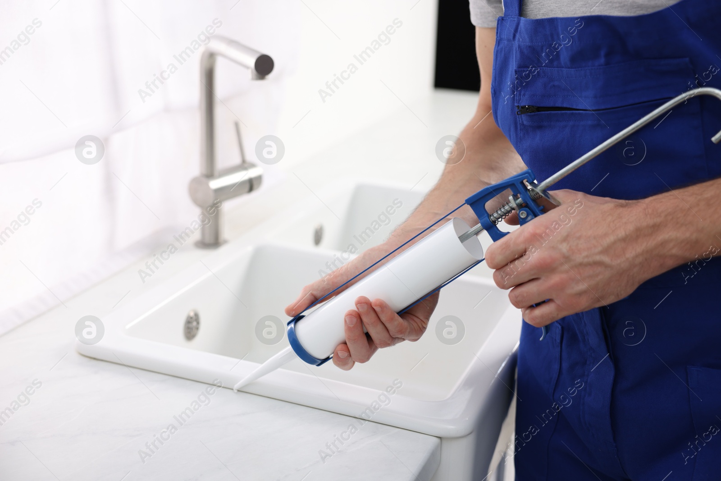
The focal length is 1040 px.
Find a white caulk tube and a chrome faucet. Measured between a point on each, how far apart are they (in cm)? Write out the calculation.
White caulk tube: pixel (384, 287), depth ≈ 98.2 cm
Chrome faucet: pixel (210, 171), depth ≈ 142.6 cm
Difference across the image ≈ 26.6 cm
Depth difference = 142.6 - 98.2 = 44.4 cm
Total distance = sqrt(difference across the image^2 + depth difference^2) = sqrt(26.6^2 + 44.4^2) = 51.8 cm
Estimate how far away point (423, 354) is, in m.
1.401
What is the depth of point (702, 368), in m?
0.966
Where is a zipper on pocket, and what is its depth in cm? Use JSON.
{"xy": [537, 108], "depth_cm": 101.0}
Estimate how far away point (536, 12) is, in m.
1.014
